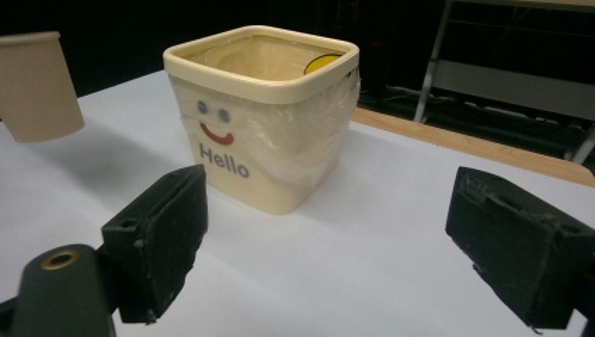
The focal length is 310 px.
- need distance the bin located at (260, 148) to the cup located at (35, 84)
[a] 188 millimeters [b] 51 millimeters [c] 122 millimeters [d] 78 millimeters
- a
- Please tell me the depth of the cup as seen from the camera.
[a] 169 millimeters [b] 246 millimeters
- b
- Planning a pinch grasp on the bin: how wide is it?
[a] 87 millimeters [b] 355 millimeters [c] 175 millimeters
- c
